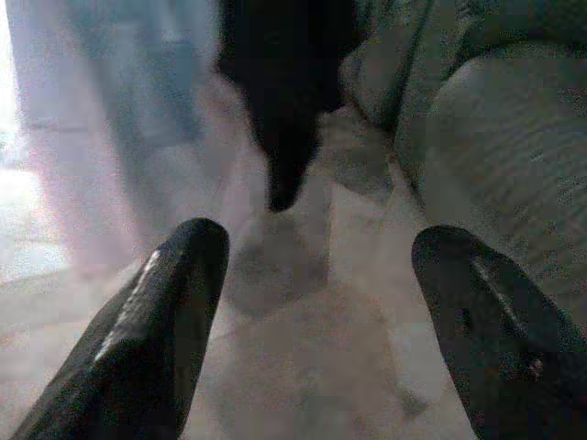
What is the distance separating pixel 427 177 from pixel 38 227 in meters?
0.907

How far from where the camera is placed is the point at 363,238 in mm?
975

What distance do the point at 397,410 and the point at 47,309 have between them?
73.6 centimetres

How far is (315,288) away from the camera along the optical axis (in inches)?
34.44

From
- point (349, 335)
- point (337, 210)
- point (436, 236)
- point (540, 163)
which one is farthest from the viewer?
point (337, 210)

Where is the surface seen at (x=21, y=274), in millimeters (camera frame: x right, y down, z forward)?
(-587, 117, 786)

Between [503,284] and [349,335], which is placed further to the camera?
[349,335]

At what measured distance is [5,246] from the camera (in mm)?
822

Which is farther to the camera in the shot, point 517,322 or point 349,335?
point 349,335

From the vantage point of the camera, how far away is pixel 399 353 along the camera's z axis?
0.815 meters

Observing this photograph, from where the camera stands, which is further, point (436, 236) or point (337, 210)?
point (337, 210)

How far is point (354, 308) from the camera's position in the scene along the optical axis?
2.824 feet

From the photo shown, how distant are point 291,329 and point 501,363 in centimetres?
78.1

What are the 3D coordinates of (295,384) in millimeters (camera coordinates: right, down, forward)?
(-1, 328, 737)

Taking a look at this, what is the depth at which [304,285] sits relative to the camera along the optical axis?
0.873 meters

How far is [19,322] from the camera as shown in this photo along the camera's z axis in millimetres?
727

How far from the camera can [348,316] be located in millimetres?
848

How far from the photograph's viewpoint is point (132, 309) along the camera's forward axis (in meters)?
0.060

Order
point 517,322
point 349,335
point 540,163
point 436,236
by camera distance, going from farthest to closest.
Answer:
1. point 349,335
2. point 540,163
3. point 436,236
4. point 517,322

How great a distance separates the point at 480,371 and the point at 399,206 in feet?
3.386

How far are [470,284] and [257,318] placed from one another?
77.9cm

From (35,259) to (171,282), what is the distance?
3.054 feet

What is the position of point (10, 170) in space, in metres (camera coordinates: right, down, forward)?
(-0.731, -0.125, 0.942)
